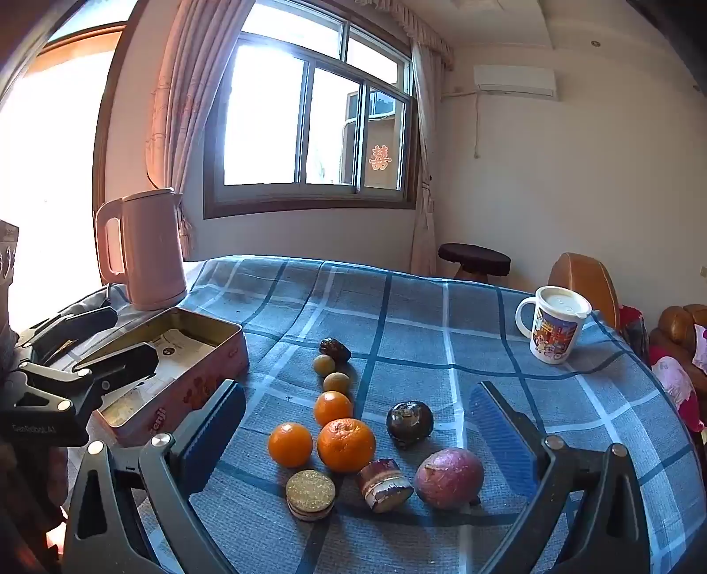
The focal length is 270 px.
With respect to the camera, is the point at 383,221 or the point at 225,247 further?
the point at 383,221

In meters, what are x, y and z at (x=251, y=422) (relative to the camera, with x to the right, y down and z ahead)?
(-0.100, 0.113, 0.228)

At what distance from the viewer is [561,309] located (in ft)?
1.028

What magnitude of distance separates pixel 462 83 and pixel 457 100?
21.8cm

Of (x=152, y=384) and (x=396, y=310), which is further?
(x=396, y=310)

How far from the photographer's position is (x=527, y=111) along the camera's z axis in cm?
157.0

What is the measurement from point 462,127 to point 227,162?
6.934ft

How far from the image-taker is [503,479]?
173 mm

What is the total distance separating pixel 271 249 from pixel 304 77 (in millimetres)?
1120

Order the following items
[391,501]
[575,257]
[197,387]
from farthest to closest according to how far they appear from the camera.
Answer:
1. [575,257]
2. [197,387]
3. [391,501]

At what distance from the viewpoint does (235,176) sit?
1207 millimetres

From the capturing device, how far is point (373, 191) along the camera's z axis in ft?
6.530

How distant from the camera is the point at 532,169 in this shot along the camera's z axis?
175.5cm

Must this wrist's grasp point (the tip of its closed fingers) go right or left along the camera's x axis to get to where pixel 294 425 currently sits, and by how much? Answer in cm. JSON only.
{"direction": "left", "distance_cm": 5.2}

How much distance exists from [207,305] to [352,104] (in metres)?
1.862

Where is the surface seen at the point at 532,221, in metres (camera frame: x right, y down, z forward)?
(1.515, -0.715, 1.907)

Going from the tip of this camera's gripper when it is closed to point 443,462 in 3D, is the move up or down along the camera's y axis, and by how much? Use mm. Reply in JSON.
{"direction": "down", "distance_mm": 70}

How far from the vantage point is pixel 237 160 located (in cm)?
117.9

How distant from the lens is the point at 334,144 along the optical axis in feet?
5.329

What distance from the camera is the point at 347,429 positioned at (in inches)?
7.72

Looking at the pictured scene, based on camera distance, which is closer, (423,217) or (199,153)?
(199,153)

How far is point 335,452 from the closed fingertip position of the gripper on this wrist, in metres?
0.091

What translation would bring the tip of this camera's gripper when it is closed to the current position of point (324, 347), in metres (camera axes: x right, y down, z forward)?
(-0.039, 0.015, 0.189)

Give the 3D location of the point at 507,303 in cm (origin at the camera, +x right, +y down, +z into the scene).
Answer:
(27.0, 0.0, 43.2)

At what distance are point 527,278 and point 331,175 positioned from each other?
185.5cm

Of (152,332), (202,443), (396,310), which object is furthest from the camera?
(396,310)

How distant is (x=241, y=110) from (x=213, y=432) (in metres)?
1.546
